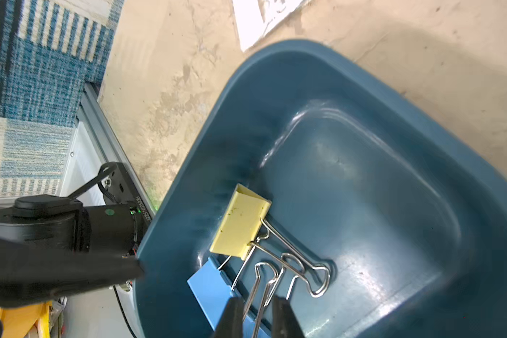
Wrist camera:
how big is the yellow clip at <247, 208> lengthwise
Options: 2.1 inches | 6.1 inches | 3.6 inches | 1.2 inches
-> 2.1 inches
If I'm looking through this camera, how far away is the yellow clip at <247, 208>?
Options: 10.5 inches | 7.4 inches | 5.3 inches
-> 7.4 inches
